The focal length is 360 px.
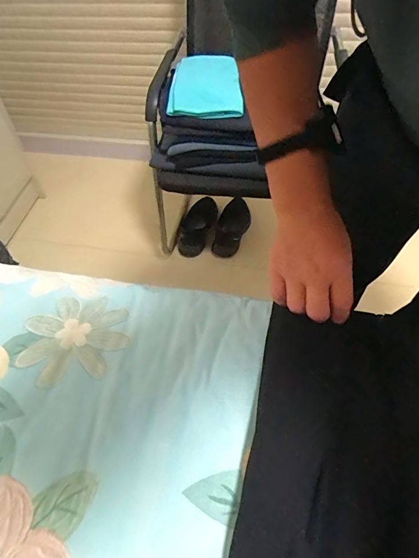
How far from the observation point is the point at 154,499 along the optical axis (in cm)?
40.5

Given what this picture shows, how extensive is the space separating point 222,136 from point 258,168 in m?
0.122

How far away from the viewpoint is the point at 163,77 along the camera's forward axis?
978mm

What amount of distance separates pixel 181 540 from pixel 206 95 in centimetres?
90.3

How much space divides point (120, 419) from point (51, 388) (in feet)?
0.357

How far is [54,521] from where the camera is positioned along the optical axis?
1.285 ft

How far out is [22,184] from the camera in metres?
1.390

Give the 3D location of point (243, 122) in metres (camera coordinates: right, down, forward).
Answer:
(0.082, -0.380, 0.874)

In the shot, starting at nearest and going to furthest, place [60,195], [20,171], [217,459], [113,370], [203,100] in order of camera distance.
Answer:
[217,459], [113,370], [203,100], [20,171], [60,195]

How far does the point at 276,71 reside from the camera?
0.412 metres

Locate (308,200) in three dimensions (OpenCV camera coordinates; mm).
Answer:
(118, -95, 439)

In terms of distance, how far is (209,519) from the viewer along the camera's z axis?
0.395 meters

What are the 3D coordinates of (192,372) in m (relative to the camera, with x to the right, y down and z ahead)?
(-0.024, 0.125, 0.487)

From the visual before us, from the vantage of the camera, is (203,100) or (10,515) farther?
(203,100)

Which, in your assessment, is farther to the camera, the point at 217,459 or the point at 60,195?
the point at 60,195

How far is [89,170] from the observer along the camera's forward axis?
167.8 centimetres

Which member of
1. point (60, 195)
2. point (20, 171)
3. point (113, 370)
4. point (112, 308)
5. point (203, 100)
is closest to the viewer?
point (113, 370)

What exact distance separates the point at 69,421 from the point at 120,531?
0.446 ft

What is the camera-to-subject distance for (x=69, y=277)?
2.042 ft

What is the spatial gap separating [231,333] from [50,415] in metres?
0.265

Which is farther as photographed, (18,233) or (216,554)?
(18,233)

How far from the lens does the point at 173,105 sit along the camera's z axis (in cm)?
86.9

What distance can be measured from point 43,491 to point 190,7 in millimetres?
1222
